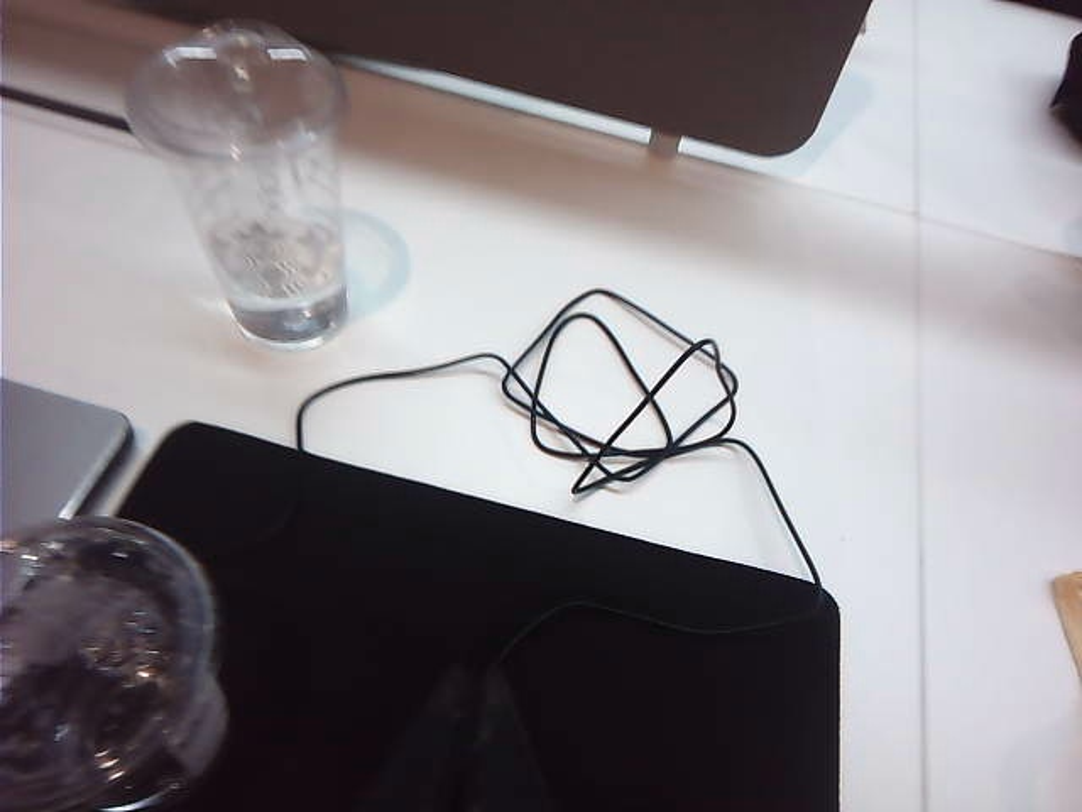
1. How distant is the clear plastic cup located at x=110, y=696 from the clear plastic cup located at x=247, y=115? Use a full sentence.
From the clear plastic cup located at x=247, y=115 to the clear plastic cup located at x=110, y=696 it is 245 millimetres.
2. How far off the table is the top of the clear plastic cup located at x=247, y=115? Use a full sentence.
Measured up from the table, the highest point of the clear plastic cup located at x=247, y=115 is at 155 millimetres.
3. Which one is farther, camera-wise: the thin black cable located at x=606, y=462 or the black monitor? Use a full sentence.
Of the pair the thin black cable located at x=606, y=462 and the black monitor, the one farther out is the black monitor.
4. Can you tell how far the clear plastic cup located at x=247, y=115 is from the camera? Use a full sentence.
The distance from the camera to the clear plastic cup located at x=247, y=115 comes out to 346 millimetres.
